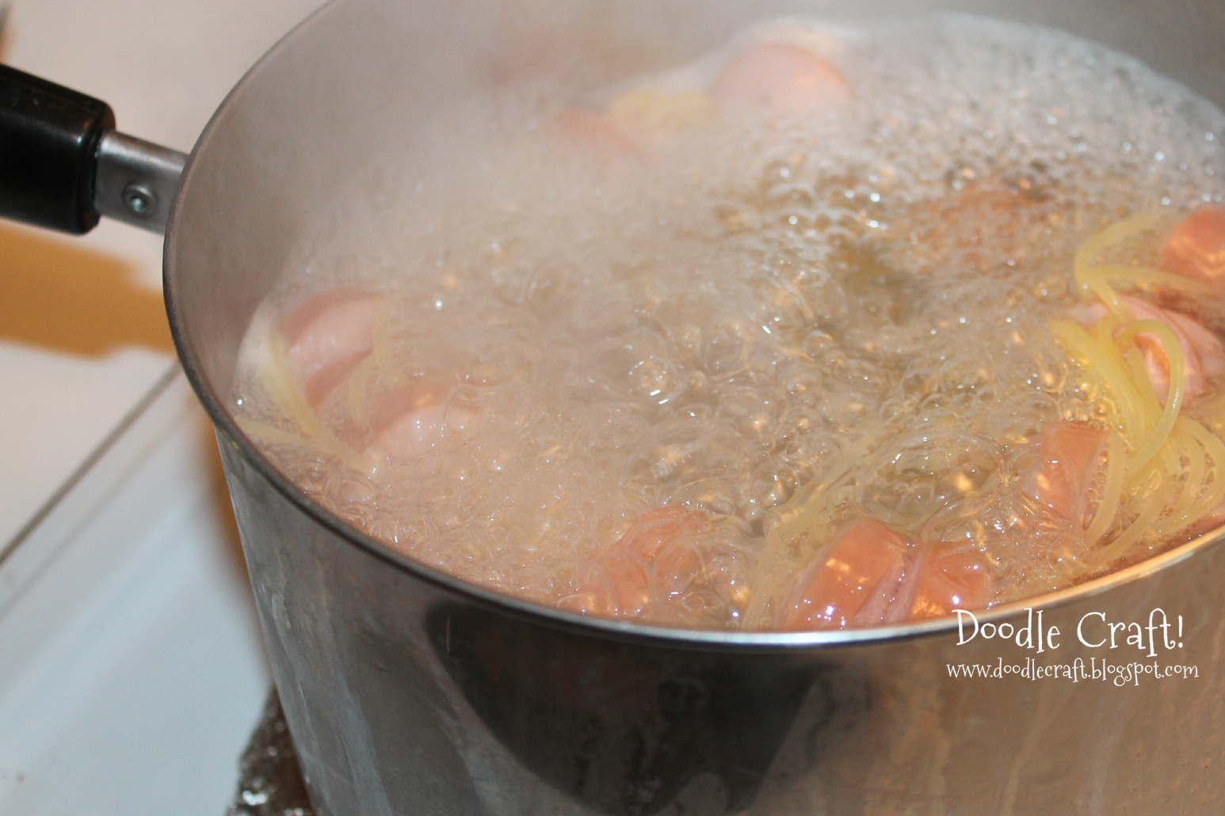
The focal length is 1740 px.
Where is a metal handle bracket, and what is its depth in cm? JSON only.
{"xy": [135, 181], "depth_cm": 28.0}
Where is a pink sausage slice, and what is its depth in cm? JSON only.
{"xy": [780, 79], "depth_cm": 35.4}
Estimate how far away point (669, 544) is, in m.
0.262
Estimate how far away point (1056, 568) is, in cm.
25.6
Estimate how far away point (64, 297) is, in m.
0.343
